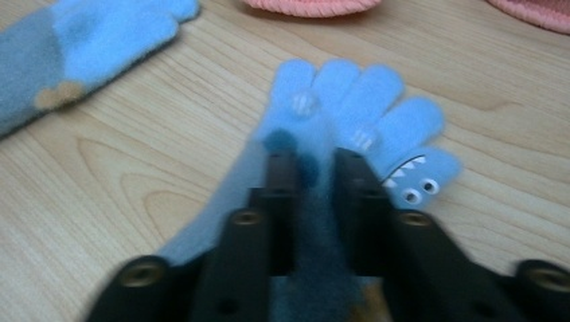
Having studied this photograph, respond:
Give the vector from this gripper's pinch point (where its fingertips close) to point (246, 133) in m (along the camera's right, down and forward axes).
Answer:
(-0.026, -0.019, 0.017)

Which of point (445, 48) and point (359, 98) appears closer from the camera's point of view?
point (359, 98)

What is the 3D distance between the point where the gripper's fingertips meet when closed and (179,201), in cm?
5.1

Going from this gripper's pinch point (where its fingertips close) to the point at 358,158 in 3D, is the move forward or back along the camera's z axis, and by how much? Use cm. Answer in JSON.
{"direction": "back", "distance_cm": 2.1}

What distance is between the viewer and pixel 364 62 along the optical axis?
15.1cm

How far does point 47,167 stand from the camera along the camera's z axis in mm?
124

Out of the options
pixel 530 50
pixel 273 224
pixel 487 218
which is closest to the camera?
pixel 273 224

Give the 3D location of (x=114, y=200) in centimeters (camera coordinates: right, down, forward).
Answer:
(-6.7, 1.6, 11.6)

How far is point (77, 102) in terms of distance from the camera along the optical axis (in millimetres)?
142

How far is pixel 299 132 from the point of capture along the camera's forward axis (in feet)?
0.346

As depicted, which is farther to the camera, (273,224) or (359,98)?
(359,98)

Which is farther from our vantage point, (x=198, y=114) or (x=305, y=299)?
(x=198, y=114)

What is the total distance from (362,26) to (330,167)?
0.108 m

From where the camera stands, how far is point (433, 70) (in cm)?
14.7

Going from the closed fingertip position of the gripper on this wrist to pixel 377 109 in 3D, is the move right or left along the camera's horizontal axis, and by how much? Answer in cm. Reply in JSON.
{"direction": "right", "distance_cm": 2.7}

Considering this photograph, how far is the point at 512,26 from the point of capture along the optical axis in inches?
6.37

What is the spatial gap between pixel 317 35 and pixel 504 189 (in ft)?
0.381

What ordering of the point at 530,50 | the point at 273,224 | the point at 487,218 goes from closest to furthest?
the point at 273,224
the point at 487,218
the point at 530,50

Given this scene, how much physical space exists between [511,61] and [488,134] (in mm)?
53

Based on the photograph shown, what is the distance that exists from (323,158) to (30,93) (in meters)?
0.134

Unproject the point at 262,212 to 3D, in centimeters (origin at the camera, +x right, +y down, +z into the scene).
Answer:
(-0.5, 1.3, 7.1)

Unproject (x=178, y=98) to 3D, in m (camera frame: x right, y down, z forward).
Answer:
(-0.052, -0.030, 0.141)

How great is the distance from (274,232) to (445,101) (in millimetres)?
111

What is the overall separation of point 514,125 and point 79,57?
0.679 ft

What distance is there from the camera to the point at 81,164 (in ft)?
0.409

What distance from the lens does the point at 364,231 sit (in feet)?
0.238

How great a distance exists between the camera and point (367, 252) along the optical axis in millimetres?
73
